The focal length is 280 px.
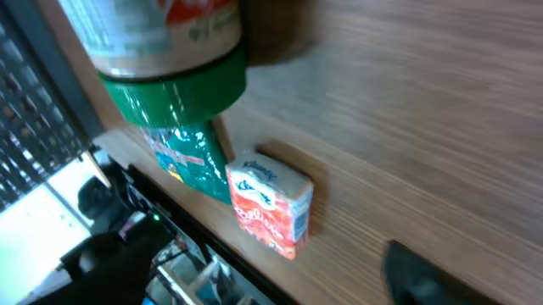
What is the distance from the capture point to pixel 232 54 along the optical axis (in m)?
0.118

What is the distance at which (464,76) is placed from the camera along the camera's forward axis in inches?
3.47

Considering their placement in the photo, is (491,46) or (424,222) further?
(424,222)

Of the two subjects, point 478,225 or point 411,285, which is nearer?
point 411,285

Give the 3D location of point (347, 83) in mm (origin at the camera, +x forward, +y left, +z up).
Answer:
(118, -34, 29)

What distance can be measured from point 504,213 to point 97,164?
61.6 cm

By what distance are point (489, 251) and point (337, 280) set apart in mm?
136

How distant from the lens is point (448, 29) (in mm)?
84

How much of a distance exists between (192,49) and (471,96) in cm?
9.9

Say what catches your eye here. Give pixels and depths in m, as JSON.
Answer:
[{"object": "small red tissue pack", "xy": [271, 203], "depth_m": 0.174}, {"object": "green-capped jar", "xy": [165, 58], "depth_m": 0.101}]

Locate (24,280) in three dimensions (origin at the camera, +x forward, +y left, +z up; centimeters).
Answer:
(238.7, 213.9, -113.0)

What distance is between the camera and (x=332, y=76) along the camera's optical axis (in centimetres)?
12.1

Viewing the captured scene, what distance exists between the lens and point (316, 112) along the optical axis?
0.139 m

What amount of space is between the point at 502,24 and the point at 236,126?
152 millimetres

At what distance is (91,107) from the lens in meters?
0.477

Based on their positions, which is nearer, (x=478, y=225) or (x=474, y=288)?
(x=478, y=225)

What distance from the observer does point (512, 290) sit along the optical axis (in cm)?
12.2

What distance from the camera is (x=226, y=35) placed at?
11.1cm
